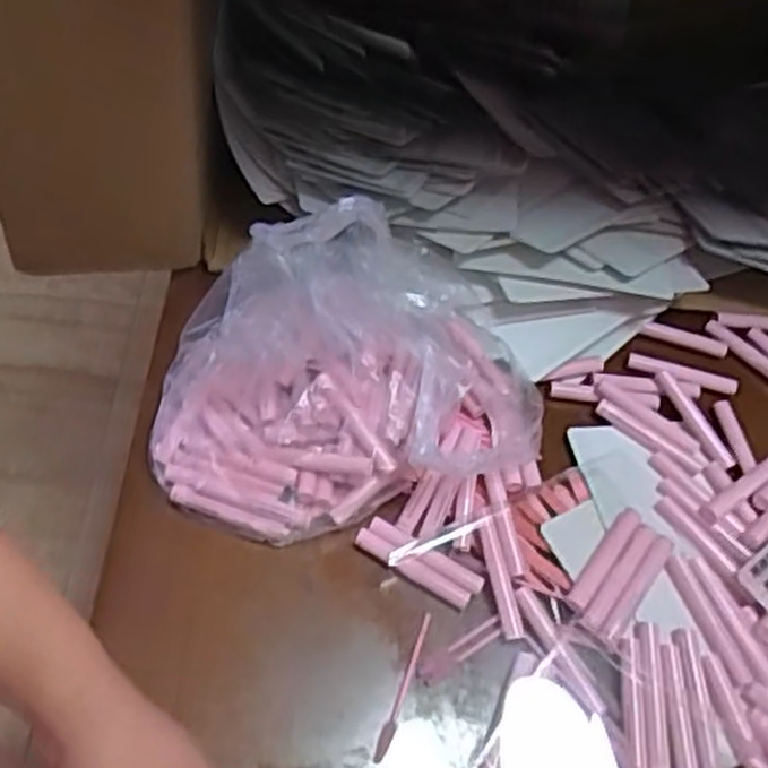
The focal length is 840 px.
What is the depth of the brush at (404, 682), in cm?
54.7
